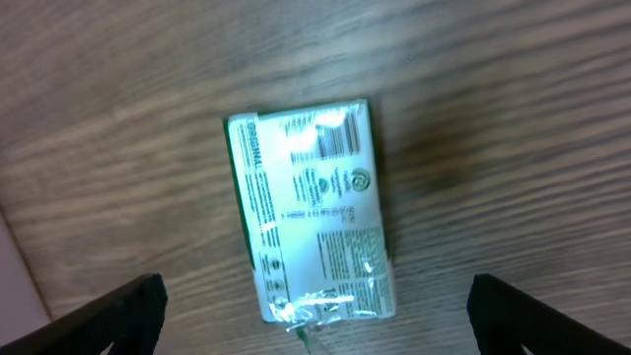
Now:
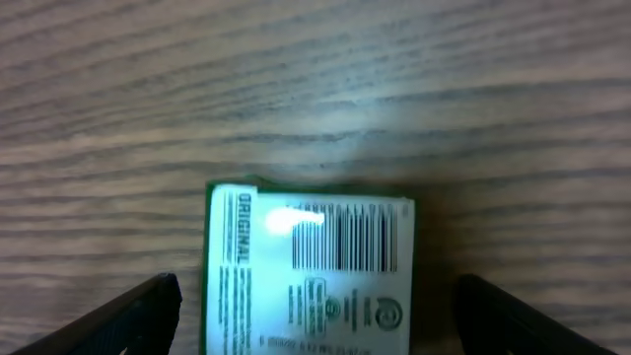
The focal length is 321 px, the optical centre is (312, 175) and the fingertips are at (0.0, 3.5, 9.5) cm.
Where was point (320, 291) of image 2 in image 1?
[313, 175]
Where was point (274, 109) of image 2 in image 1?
[258, 55]
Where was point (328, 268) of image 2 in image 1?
[315, 159]
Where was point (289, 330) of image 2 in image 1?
[298, 205]
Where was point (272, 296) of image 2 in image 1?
[283, 186]
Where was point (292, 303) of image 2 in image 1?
[297, 187]
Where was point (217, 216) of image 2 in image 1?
[235, 141]
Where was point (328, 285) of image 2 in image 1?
[318, 170]
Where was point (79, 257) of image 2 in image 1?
[145, 199]
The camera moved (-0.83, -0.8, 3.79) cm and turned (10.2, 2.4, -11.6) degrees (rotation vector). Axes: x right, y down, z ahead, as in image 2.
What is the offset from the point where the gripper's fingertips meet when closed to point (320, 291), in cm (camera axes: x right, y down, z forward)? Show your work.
Match in image 1: (313, 175)
Lens distortion: small
Without the rotation = (313, 175) rotated by (-10.2, -2.4, 11.6) degrees = (294, 231)
Shift in y = 231 - 291 = -60 px
Pixels from centre = 231 - 175 = 56 px
Depth = (focal length * move down - pixels from centre * move ahead) / shift = (321 * (-0.8) - 56 * 3.79) / (-60) = (-256.8 - 212.24) / (-60) = -469.04 / (-60) = 7.8 cm
Right of the camera = (x - centre x) * depth / focal length = (320 - 312) * 7.8 / 321 = 0.2 cm
Down from the camera = (y - centre y) * depth / focal length = (291 - 175) * 7.8 / 321 = 2.8 cm
Offset = (right, down, depth) - fingertips = (0.2, 2.8, 7.8) - (0.0, 3.5, 9.5) = (0.2, -0.7, -1.7) cm
Would the fingertips close on that exact spot? maybe
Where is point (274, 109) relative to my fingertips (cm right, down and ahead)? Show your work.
Match in image 1: (258, 55)
Lens distortion: small
Without the rotation = (258, 55) rotated by (-10.2, -2.4, 11.6) degrees = (266, 107)
Shift in x = 266 - 274 = -8 px, too small to triangulate
Depth ≈ 10.7 cm
Right of the camera = (x - centre x) * depth / focal length = (274 - 312) * 10.7 / 321 = -1.3 cm
Down from the camera = (y - centre y) * depth / focal length = (109 - 175) * 10.7 / 321 = -2.2 cm
Offset = (right, down, depth) - fingertips = (-1.3, -2.2, 10.7) - (0.0, 3.5, 9.5) = (-1.3, -5.7, 1.2) cm
Would the fingertips close on that exact spot? no
